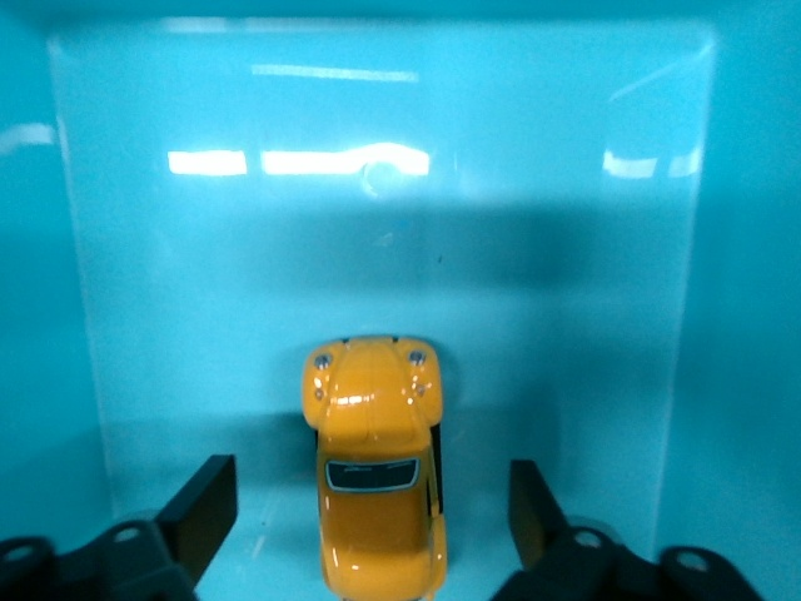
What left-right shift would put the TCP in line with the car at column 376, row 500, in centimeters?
right 0.1 cm
